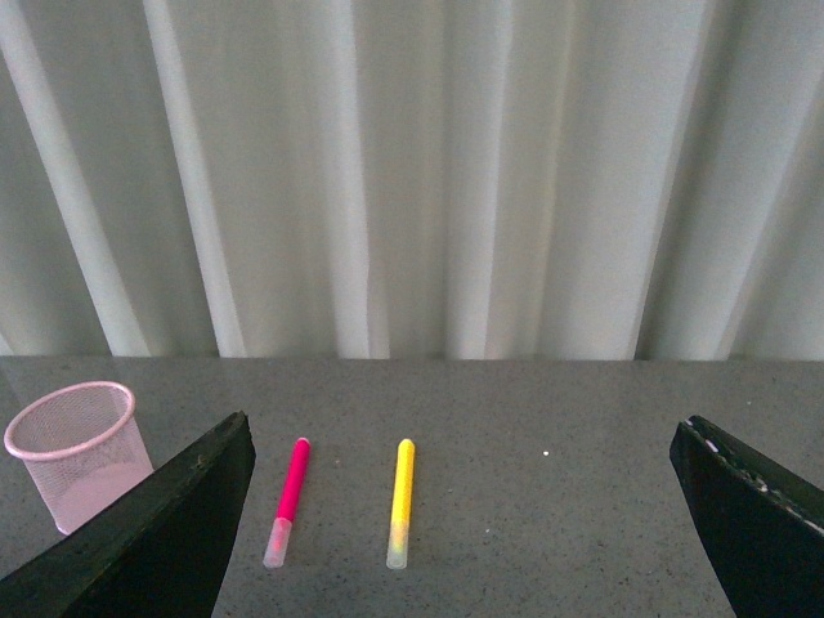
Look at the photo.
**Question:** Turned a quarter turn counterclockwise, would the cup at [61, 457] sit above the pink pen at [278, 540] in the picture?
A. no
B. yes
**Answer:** A

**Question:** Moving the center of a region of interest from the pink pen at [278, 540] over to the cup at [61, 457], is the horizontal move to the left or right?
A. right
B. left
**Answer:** B

